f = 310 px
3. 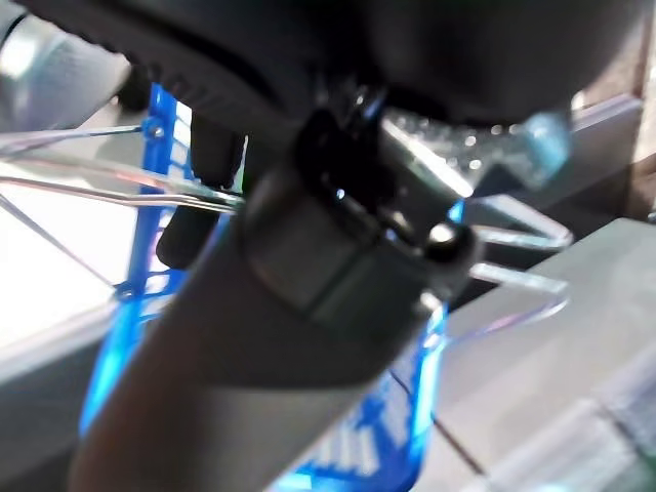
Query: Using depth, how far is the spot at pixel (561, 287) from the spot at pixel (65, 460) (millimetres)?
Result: roughly 919 millimetres
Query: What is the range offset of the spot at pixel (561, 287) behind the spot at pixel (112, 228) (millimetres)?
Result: roughly 185 millimetres
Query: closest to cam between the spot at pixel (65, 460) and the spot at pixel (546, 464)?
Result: the spot at pixel (546, 464)
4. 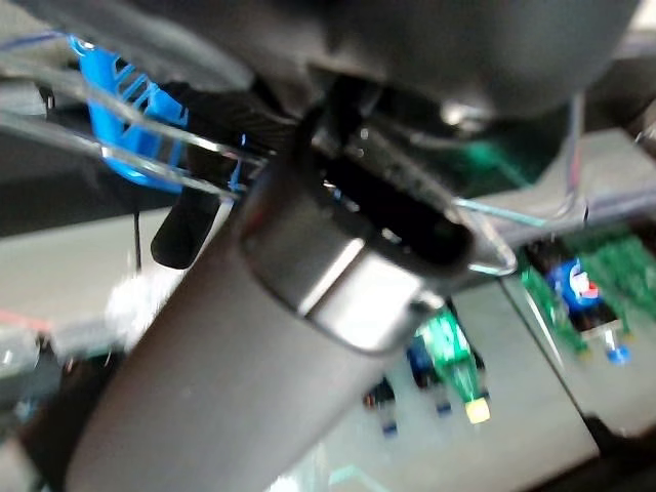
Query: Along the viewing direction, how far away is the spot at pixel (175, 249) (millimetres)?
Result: roughly 125 millimetres
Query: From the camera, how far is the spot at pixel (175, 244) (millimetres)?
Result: roughly 125 millimetres
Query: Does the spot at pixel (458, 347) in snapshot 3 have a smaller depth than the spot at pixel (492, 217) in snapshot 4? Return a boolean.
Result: false
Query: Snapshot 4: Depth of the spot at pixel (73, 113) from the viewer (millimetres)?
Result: roughly 495 millimetres
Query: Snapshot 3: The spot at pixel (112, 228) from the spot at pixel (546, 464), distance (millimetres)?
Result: roughly 548 millimetres
